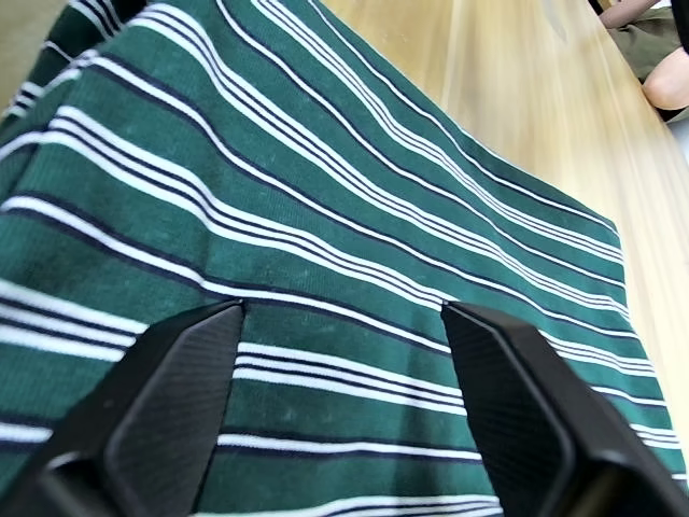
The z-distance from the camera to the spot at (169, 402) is 62 millimetres.
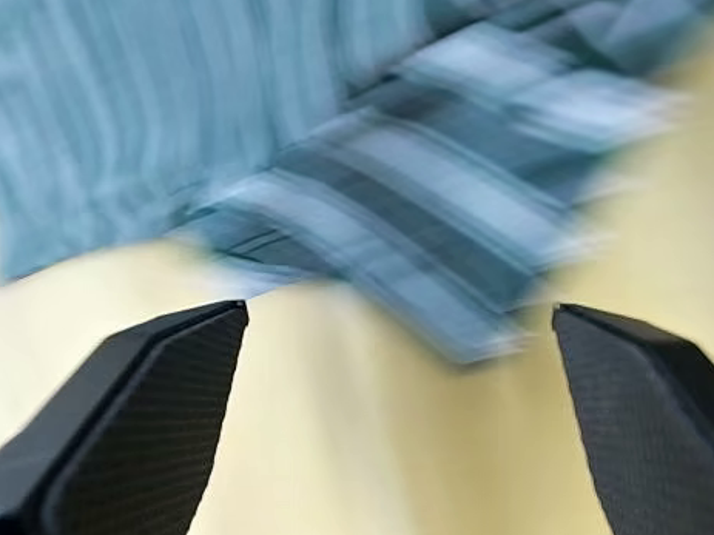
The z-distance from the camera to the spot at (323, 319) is 196 millimetres.
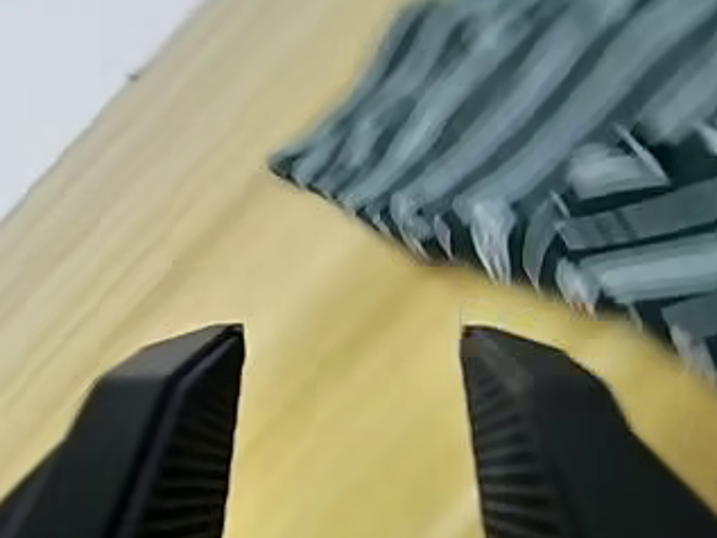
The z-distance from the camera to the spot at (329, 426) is 234 millimetres.
